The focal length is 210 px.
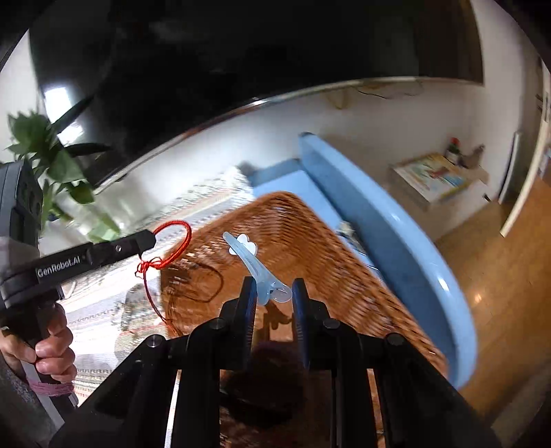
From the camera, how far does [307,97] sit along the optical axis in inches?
13.87

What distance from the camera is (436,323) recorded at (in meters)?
0.132

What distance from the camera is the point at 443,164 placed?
1.600 ft

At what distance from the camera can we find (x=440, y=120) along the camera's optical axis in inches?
17.25

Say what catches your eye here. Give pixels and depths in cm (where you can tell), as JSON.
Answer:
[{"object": "dark screen", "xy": [207, 69], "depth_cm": 20.2}, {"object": "pale blue hair clip", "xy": [251, 262], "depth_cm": 14.5}, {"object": "blue table", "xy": [396, 224], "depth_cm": 17.3}, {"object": "wicker tray", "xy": [310, 241], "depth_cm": 23.3}, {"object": "red bracelet", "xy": [188, 238]}, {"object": "plant", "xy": [45, 145]}]

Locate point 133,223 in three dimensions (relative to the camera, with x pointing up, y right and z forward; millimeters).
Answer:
(13, -342, 432)

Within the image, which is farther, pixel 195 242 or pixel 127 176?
pixel 127 176

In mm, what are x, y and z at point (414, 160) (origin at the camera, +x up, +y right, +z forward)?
(211, 432, 525)

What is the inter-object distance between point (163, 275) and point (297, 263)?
16.4cm

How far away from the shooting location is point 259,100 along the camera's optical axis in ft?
0.818

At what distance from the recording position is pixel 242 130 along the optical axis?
375mm

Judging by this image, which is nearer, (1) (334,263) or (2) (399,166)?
(1) (334,263)

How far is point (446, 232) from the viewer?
0.940 m

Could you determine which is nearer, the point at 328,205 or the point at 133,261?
the point at 328,205

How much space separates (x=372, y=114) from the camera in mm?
401

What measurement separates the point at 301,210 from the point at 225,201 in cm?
20.6

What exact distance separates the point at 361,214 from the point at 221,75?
249 mm

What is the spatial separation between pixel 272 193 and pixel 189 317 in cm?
18.0
